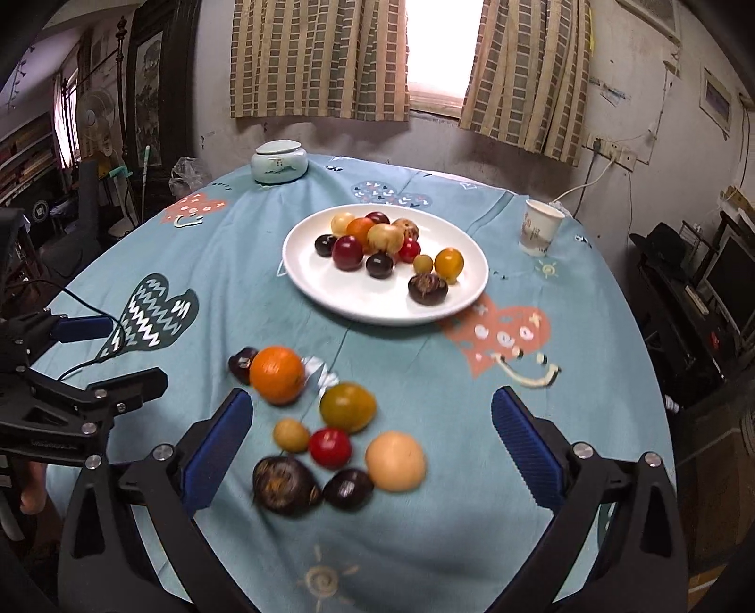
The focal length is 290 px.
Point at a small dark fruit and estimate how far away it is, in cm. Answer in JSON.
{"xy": [378, 264], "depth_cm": 33.7}
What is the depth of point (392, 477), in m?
0.166
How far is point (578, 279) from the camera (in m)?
0.378
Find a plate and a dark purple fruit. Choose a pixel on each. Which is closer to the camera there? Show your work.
Plate: at (357, 296), depth ≈ 32.2 cm
Dark purple fruit: at (284, 484), depth ≈ 15.9 cm
Depths: 15.9 < 32.2
Answer: dark purple fruit
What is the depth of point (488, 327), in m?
0.308
